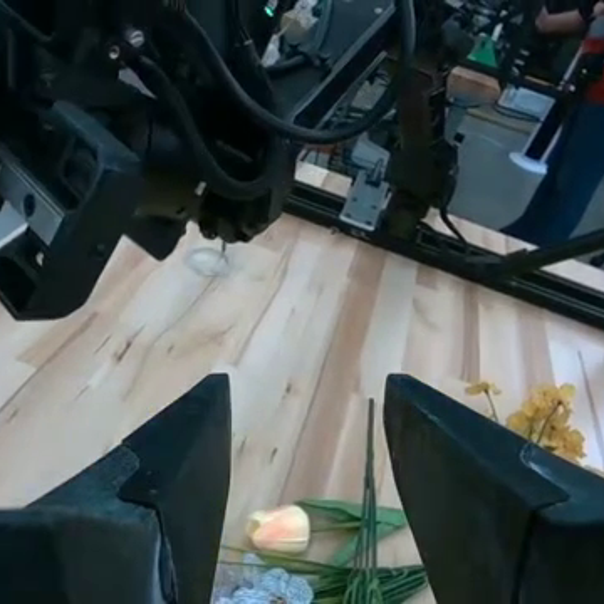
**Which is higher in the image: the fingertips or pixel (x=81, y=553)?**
the fingertips

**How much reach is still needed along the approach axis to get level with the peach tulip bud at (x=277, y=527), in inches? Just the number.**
8.1

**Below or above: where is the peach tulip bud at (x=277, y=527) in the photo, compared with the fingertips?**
below

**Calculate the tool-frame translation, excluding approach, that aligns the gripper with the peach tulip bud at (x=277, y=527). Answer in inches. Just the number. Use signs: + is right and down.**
(0.1, 8.6)

